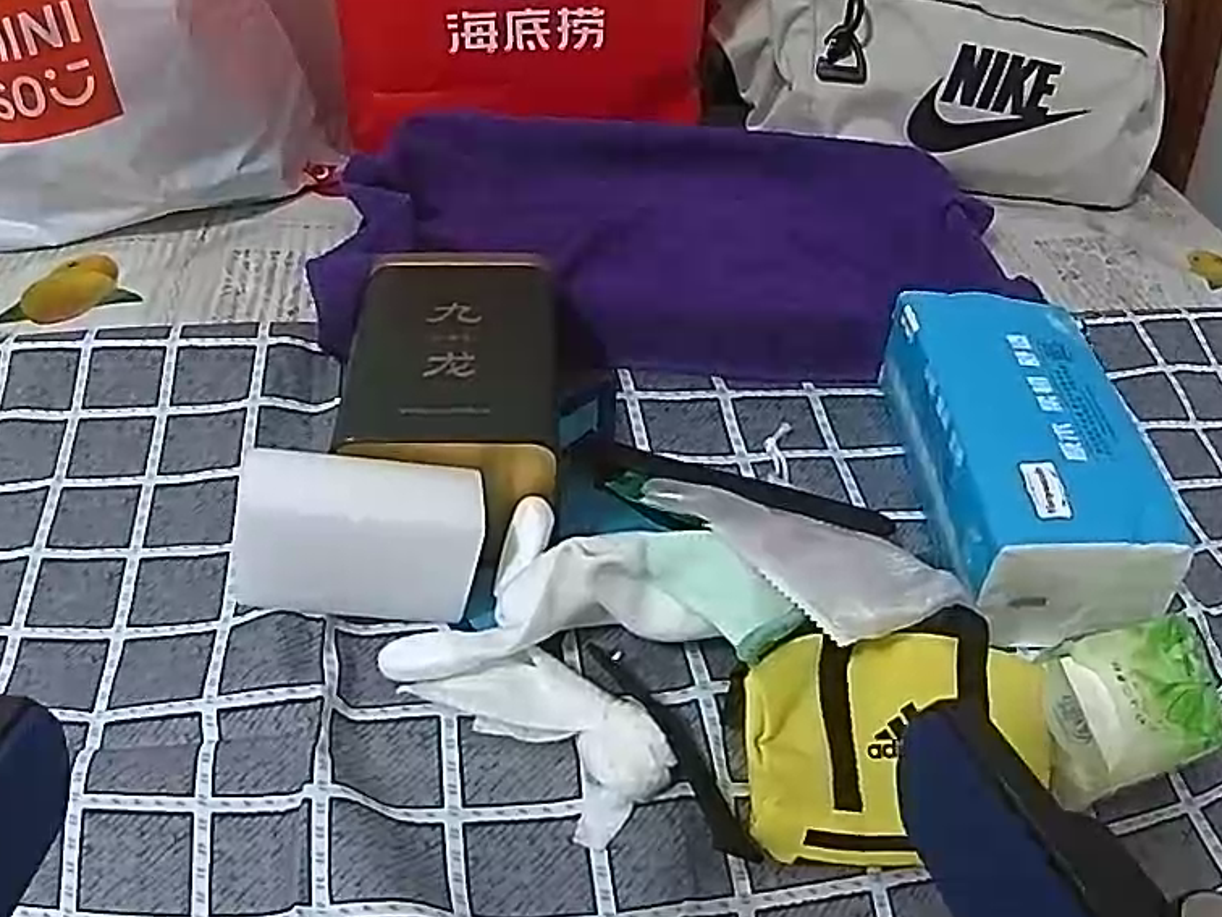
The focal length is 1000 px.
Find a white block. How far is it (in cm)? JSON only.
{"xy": [359, 537], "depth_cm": 32.2}
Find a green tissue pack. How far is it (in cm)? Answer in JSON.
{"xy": [1135, 707], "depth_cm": 27.4}
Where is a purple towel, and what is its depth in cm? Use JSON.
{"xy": [666, 238], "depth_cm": 54.4}
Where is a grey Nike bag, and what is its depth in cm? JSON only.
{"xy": [957, 76], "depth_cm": 56.2}
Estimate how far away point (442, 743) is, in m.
0.307
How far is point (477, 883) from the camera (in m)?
0.271
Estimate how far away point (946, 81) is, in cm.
56.3
